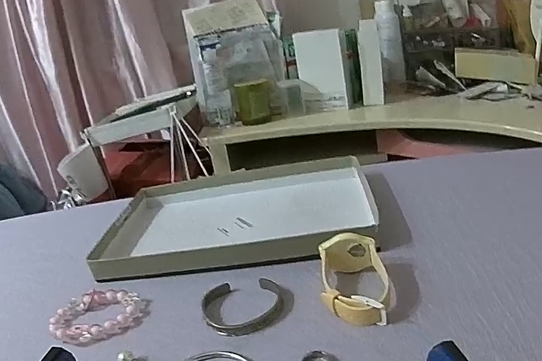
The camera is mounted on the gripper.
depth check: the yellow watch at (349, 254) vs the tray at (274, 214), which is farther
the tray

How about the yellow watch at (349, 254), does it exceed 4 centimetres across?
yes

